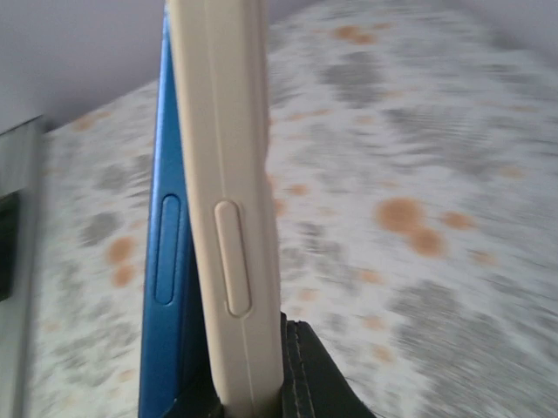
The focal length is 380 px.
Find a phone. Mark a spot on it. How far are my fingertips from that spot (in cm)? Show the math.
Where the fingertips would meet: at (266, 345), depth ≈ 9.5 cm
Phone: at (217, 26), depth ≈ 5.0 cm
Forward = object depth − fingertip depth = 5.0 − 9.5 = -4.5 cm
Right of the fingertips ≈ -0.7 cm
Down from the fingertips ≈ -5.9 cm
Straight-line distance = √(forward² + right² + down²) = √((-4.5)² + (-0.7)² + (-5.9)²) = 7.5 cm
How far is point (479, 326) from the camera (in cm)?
31.6
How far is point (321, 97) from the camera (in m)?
0.54
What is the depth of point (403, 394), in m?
0.30
